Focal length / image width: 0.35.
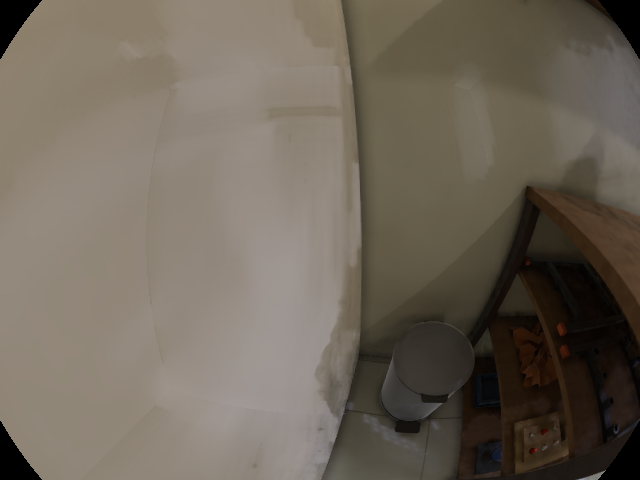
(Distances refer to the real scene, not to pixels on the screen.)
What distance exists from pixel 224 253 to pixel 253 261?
2.7 cm

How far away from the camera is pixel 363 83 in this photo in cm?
38.0

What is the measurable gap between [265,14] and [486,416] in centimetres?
112.4

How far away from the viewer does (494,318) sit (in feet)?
1.847

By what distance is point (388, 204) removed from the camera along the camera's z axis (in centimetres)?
51.3

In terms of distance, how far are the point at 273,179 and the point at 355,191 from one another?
0.337 metres

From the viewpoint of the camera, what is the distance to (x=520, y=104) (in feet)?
0.898

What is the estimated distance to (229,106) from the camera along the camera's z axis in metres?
0.091

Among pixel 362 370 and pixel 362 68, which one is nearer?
pixel 362 68

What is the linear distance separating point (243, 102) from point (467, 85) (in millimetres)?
473

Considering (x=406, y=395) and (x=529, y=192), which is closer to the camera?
(x=529, y=192)

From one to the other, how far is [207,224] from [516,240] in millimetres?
653

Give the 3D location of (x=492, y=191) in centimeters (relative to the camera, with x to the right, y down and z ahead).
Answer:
(40.9, -11.5, 40.4)

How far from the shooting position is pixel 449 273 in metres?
0.557

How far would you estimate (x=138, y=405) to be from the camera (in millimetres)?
46

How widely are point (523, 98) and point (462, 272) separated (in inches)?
19.33

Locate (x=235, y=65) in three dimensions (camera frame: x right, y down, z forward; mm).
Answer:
(-45, -93, 86)

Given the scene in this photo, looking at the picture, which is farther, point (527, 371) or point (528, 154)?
point (527, 371)

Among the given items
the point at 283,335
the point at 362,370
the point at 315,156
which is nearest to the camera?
the point at 283,335

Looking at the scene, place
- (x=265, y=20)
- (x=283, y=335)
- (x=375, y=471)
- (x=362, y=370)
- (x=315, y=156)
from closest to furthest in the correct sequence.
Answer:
(x=265, y=20) → (x=283, y=335) → (x=315, y=156) → (x=375, y=471) → (x=362, y=370)

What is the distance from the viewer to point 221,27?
0.067 metres

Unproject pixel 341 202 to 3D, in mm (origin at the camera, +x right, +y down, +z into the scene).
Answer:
(33, -58, 335)

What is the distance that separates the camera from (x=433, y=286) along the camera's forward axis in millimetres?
596
